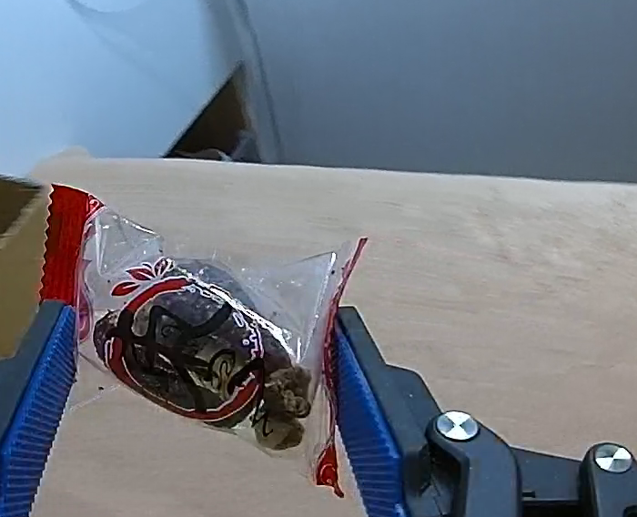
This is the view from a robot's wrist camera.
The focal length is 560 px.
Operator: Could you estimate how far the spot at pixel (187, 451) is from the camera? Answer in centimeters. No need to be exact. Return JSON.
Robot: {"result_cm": 25}
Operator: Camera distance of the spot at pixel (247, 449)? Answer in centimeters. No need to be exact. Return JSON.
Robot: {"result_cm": 25}
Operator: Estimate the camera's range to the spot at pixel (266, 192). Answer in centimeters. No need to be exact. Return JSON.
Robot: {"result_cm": 37}
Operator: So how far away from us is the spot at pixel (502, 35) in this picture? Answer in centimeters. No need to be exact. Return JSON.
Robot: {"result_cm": 65}
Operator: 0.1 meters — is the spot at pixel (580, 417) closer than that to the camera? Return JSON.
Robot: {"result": false}
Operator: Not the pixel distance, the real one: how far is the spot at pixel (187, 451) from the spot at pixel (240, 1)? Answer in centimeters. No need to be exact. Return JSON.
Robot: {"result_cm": 68}
